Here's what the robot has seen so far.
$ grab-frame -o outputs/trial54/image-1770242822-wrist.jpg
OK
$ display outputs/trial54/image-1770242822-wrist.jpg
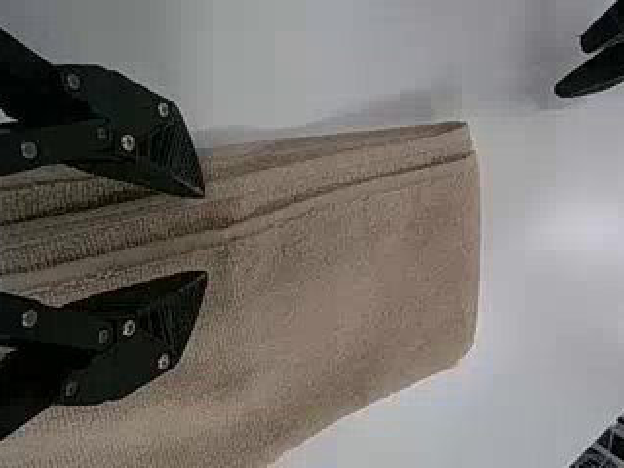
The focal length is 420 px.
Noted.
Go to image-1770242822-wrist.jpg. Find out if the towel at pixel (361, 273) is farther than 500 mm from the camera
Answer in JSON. {"result": false}
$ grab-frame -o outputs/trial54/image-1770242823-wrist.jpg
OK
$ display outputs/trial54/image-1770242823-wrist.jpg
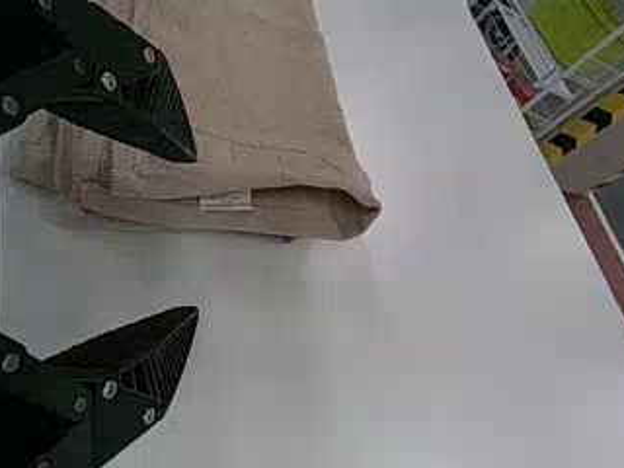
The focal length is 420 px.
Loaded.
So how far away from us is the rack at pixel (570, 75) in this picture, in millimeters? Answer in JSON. {"result_mm": 1417}
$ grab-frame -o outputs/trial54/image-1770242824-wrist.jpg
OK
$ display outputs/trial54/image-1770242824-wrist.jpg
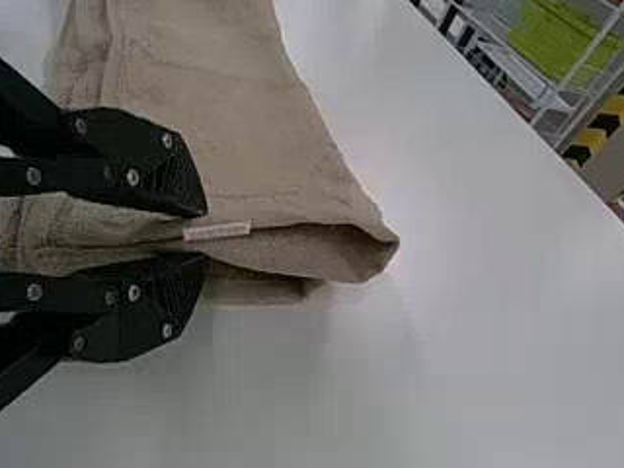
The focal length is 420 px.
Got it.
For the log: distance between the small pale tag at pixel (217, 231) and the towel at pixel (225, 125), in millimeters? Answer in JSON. {"result_mm": 104}
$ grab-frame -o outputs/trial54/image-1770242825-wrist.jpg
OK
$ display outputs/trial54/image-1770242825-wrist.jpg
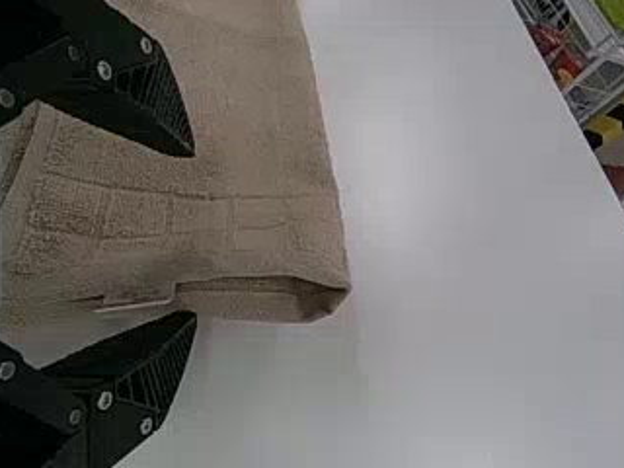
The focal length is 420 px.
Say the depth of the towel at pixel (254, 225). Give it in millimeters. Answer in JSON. {"result_mm": 233}
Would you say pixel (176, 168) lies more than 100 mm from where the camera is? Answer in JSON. {"result": true}
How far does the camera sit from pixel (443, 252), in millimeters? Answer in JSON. {"result_mm": 302}
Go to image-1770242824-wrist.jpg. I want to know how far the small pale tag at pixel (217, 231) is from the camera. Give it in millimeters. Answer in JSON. {"result_mm": 224}
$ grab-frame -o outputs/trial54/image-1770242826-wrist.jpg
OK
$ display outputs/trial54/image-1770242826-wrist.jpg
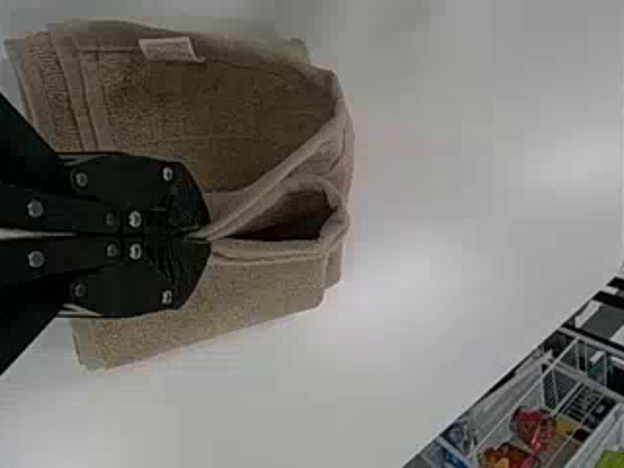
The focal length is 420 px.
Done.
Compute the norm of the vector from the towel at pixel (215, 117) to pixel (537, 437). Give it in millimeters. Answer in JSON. {"result_mm": 1544}
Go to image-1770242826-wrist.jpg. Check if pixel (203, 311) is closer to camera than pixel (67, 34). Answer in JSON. {"result": false}
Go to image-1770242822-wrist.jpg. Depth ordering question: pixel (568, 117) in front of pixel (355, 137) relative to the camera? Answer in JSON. {"result": false}
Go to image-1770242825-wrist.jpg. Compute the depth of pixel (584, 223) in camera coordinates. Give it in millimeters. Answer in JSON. {"result_mm": 389}
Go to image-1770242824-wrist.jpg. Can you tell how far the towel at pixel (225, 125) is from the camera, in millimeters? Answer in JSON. {"result_mm": 298}
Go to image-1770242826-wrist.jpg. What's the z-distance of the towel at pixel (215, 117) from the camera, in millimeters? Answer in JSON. {"result_mm": 286}
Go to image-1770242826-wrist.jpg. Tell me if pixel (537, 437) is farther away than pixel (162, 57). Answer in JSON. {"result": true}
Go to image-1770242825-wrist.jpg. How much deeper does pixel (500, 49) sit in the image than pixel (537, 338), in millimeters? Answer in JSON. {"result_mm": 198}
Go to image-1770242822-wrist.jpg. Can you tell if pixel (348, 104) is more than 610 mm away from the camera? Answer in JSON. {"result": false}
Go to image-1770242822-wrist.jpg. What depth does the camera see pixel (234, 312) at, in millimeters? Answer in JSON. {"result_mm": 226}
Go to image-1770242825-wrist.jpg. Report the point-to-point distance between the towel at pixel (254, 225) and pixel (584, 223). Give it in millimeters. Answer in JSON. {"result_mm": 335}
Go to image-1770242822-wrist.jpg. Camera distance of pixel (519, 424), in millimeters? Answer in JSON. {"result_mm": 453}
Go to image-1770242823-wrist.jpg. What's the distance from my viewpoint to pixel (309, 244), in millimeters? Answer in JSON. {"result_mm": 289}
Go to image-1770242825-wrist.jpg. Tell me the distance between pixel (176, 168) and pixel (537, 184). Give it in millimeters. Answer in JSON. {"result_mm": 326}
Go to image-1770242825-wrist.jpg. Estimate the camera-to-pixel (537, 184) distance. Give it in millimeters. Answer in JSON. {"result_mm": 389}
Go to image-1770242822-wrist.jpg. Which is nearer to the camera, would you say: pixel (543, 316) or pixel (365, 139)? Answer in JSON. {"result": "pixel (365, 139)"}
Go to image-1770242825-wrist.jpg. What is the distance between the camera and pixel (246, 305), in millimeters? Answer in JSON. {"result_mm": 217}
